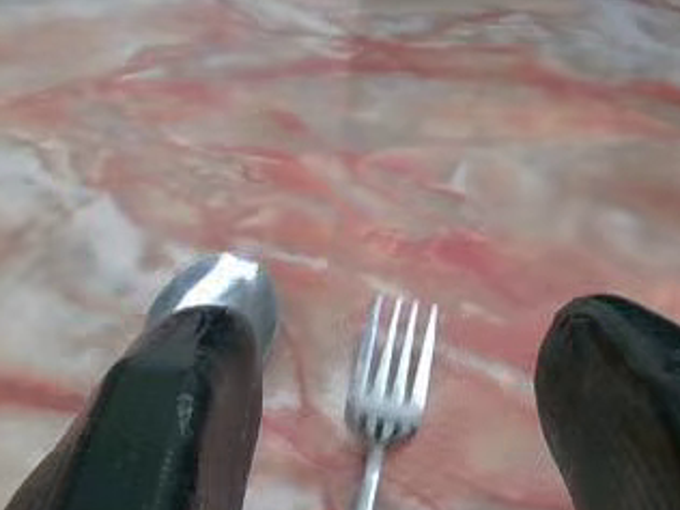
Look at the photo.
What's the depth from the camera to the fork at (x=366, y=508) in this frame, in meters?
~0.23 meters.

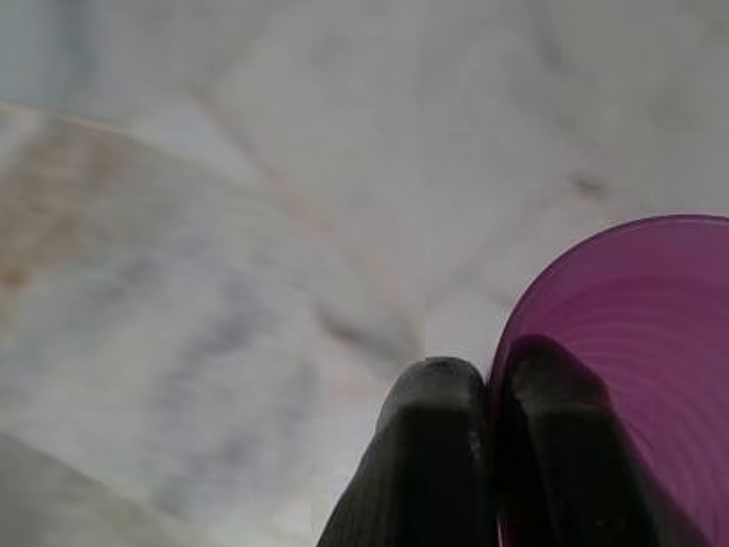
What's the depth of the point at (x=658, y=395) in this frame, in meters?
~0.13 meters.

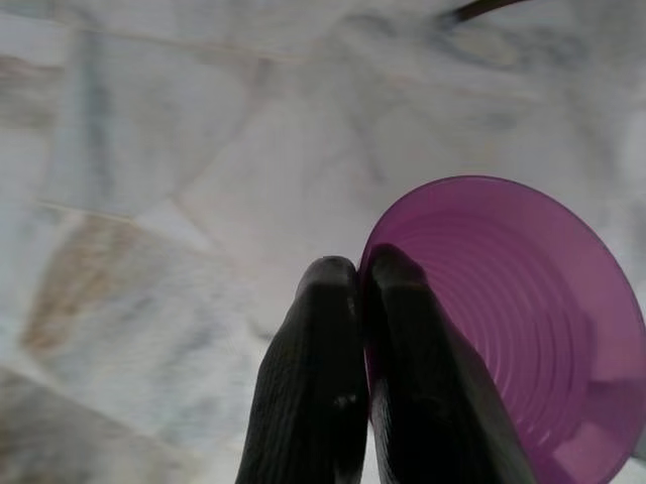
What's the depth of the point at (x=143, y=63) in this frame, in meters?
~0.80 meters.

